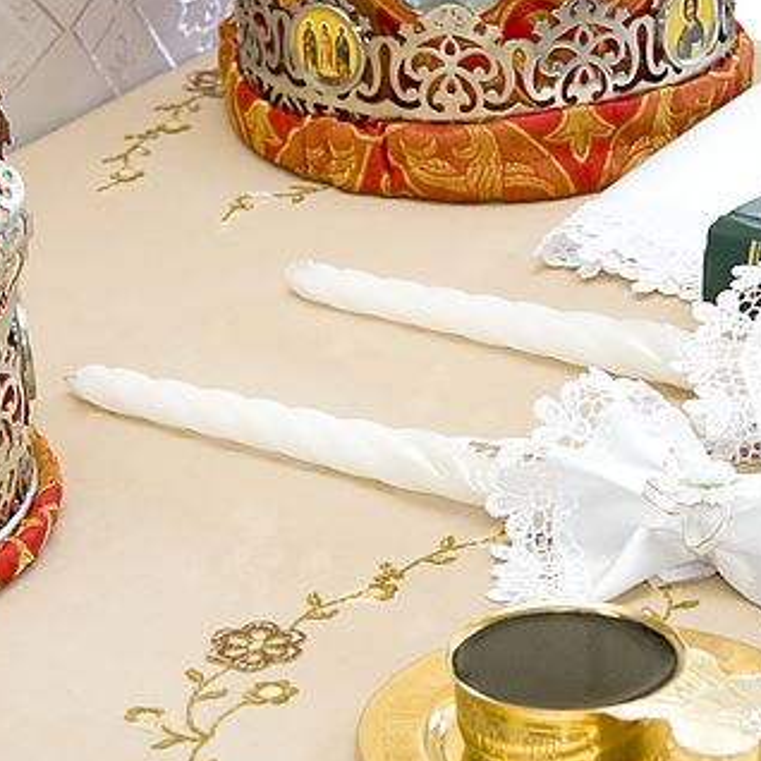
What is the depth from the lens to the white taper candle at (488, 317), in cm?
156.5
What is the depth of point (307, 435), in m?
1.46
